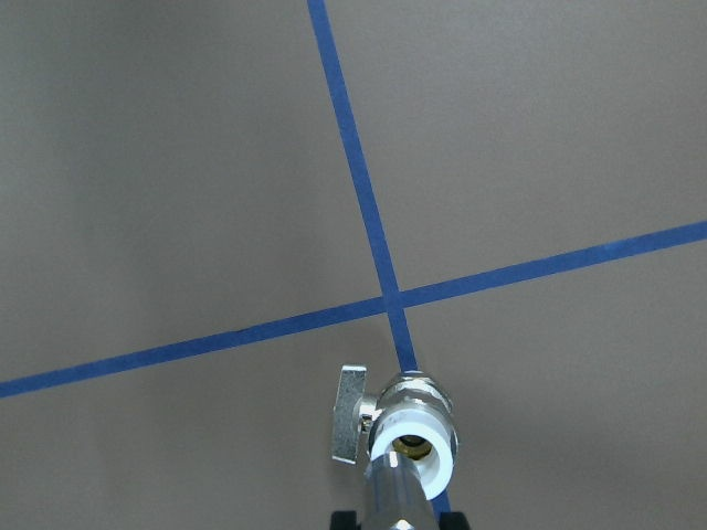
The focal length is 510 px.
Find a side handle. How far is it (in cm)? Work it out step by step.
Location: (351, 413)
Endpoints: (343, 462), (352, 364)
Size in the image = √((352 − 343)² + (462 − 364)²) = 98 px
Real size ≈ 4.9 cm
Distance from the camera = focal length × real size ÷ size in the image = 510 × 4.9 ÷ 98 = 25.5 cm
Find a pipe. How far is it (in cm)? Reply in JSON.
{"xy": [389, 498], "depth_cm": 15.5}
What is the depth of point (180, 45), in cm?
31.6
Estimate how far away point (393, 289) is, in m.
0.303
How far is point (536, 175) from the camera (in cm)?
29.1
